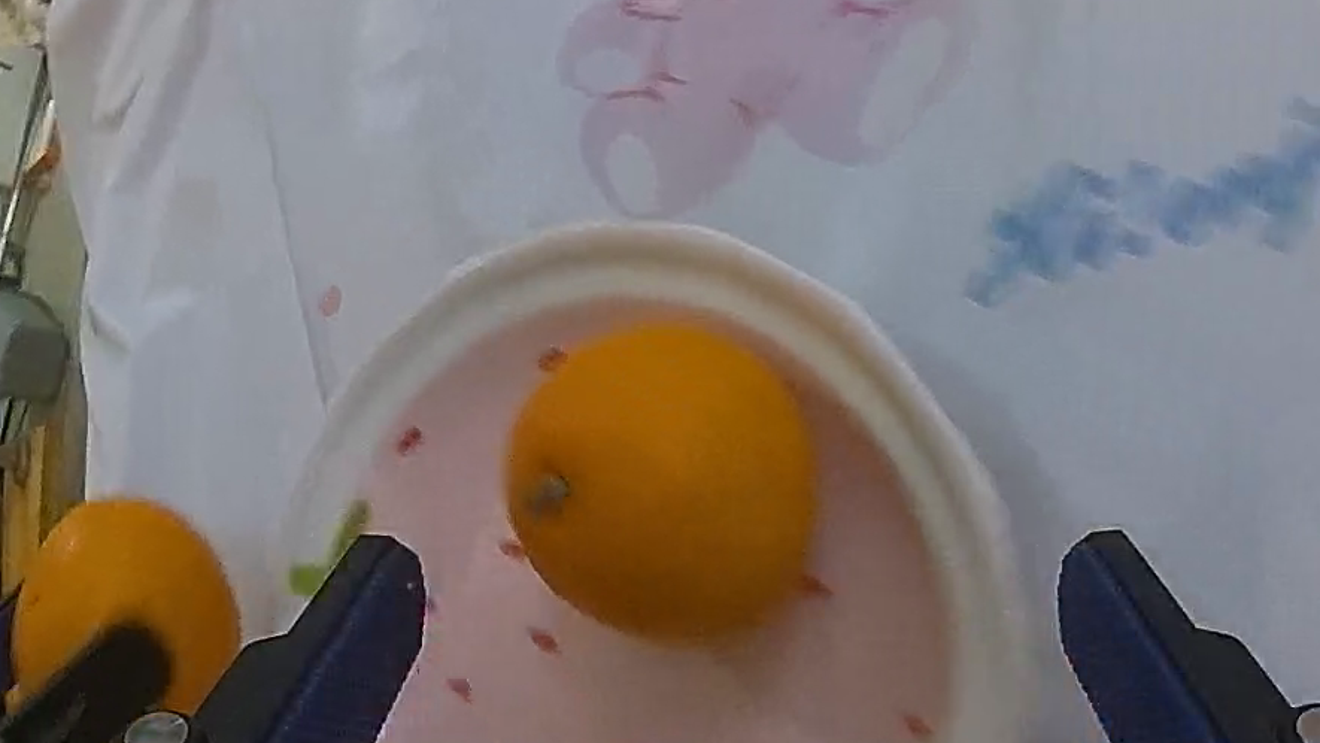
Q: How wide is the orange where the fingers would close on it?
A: 2 in
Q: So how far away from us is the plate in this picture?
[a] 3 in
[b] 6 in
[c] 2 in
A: b
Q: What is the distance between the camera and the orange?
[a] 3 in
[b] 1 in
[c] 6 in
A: c
